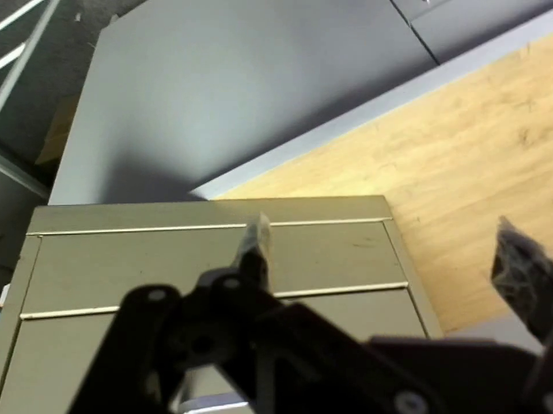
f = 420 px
Q: Range to the point at (x=507, y=393)? Roughly is fine.
A: 80 mm
Q: the depth at the point at (x=448, y=359)? Roughly is fine.
A: 89 mm
Q: Depth ordering question: the point at (x=550, y=324) in front of the point at (x=504, y=258) relative to the camera? Write 1 for yes and 0 for no.
A: 1
Q: Where along the depth axis is the point at (x=249, y=310), counting from the camera? Roughly is fine.
A: 104 mm
Q: The point at (x=416, y=378) — depth? Roughly is fine.
A: 79 mm
Q: How far would I have to move to get from the point at (x=249, y=310) to the point at (x=416, y=378) in a straight line? Roughly is fine.
A: 42 mm
Q: Looking at this photo, what's the depth of the point at (x=544, y=313)? Roughly is fine.
A: 125 mm
Q: How distant is the point at (x=448, y=359) from the point at (x=550, y=324)? Roughly is fine.
A: 57 mm
